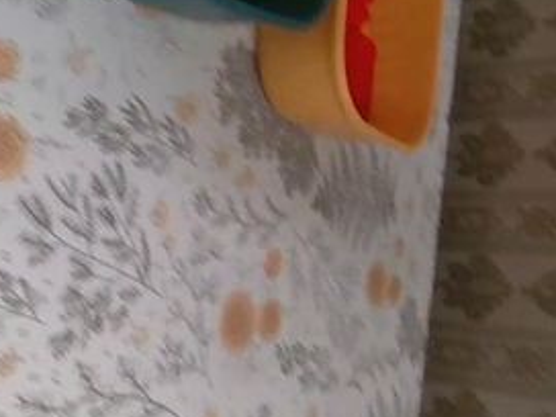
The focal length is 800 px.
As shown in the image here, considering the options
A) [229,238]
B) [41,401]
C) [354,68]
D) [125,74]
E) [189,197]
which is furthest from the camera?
[354,68]

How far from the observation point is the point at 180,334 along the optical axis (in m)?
0.458

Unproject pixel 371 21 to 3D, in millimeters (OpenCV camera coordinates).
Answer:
(68, -142, 632)

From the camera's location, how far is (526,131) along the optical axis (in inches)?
34.55

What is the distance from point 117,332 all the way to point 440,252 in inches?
21.53

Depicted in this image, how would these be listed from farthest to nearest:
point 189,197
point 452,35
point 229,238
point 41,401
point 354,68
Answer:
point 452,35, point 354,68, point 229,238, point 189,197, point 41,401

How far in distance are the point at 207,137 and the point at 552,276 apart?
482mm

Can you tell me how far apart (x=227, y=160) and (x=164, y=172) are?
0.208 ft

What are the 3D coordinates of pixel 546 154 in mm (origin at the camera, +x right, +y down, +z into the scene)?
(266, -54, 861)

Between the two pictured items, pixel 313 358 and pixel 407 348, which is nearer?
pixel 313 358

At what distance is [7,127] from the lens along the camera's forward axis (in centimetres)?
34.1

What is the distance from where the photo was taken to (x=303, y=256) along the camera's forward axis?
1.916 ft

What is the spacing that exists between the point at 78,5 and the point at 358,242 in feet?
1.149

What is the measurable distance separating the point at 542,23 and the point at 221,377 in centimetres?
58.4

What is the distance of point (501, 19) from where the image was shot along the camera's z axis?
0.918 m

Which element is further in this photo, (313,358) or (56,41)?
(313,358)

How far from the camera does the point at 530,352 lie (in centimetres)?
82.6

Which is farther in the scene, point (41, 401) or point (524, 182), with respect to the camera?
point (524, 182)

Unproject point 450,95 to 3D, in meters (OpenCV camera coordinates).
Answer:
(0.170, -0.114, 0.849)

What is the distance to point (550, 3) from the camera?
2.936ft

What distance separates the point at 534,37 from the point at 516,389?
1.198 feet

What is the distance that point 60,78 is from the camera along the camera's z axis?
36.8 centimetres

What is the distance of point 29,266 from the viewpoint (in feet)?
1.160
